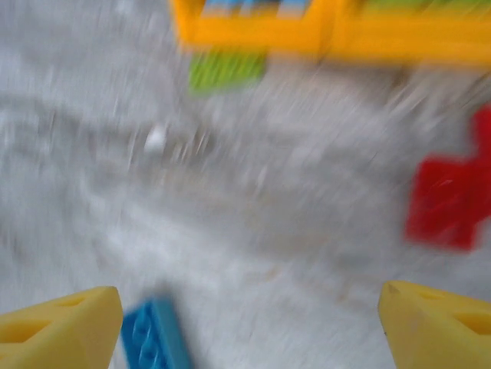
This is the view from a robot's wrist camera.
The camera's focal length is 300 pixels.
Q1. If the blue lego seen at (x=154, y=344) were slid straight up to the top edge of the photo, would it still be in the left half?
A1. Yes

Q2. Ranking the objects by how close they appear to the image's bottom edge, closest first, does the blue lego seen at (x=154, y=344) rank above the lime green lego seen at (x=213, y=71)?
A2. Yes

